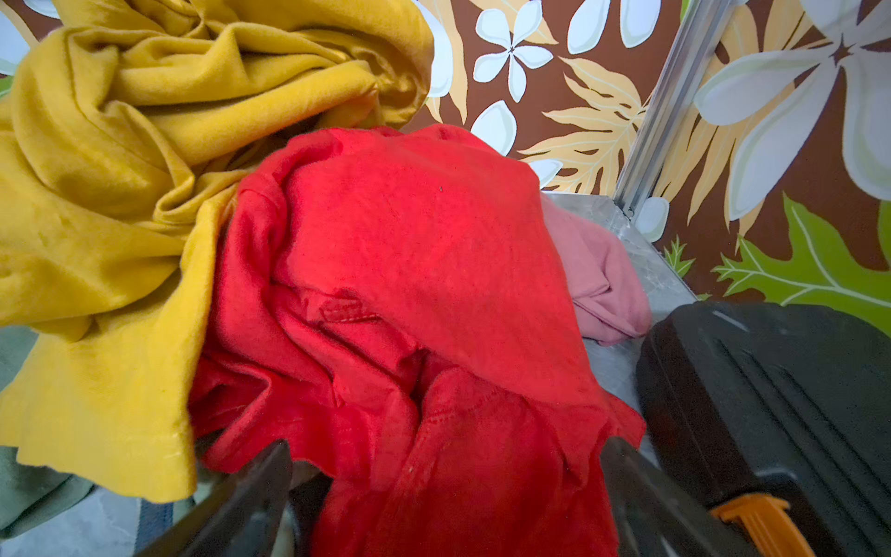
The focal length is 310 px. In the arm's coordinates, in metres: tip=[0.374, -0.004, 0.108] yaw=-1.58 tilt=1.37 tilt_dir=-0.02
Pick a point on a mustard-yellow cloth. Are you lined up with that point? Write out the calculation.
Mustard-yellow cloth: at (150, 99)
Where the gripper would land if lowered vertically: (435, 528)
Gap right in the image: about -0.121 m
Gap up in the image: about 0.100 m
Image right, in the arm's axes = (cos(yaw), sin(yaw)) = (cos(-1.58), sin(-1.58)) = (-0.009, -1.000)
Image up, in the arm's axes = (-sin(yaw), cos(yaw)) = (1.000, -0.009)
Move = gap right * image right + gap up * image up = -0.121 * (-0.009, -1.000) + 0.100 * (1.000, -0.009) = (0.101, 0.120) m
New position = tip + move = (0.374, -0.004) + (0.101, 0.120) = (0.475, 0.116) m
Length of the move = sqrt(0.101^2 + 0.120^2) = 0.157 m
Lined up (within 0.02 m)? 0.157 >= 0.02, so no
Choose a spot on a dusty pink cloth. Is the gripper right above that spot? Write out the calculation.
Dusty pink cloth: at (610, 302)
Where the gripper would land if lowered vertically: (435, 528)
Gap right in the image: about 0.130 m
Gap up in the image: about 0.129 m
Image right, in the arm's axes = (cos(yaw), sin(yaw)) = (cos(-1.58), sin(-1.58)) = (-0.009, -1.000)
Image up, in the arm's axes = (-sin(yaw), cos(yaw)) = (1.000, -0.009)
Move = gap right * image right + gap up * image up = 0.130 * (-0.009, -1.000) + 0.129 * (1.000, -0.009) = (0.128, -0.131) m
New position = tip + move = (0.374, -0.004) + (0.128, -0.131) = (0.502, -0.135) m
Length of the move = sqrt(0.128^2 + (-0.131)^2) = 0.183 m
Lined up (within 0.02 m)? 0.183 >= 0.02, so no
